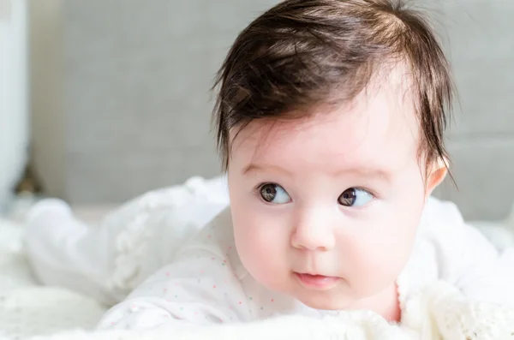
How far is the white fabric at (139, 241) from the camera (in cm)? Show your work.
Edges: (25, 234), (228, 204)
Actual size ≈ 15.6 cm
Apparent size = √((228 − 25)² + (234 − 204)²) = 205 px
Focal length ≈ 1080 px
Depth = focal length × actual size / apparent size = 1080 × 15.6 / 205 = 82.2 cm
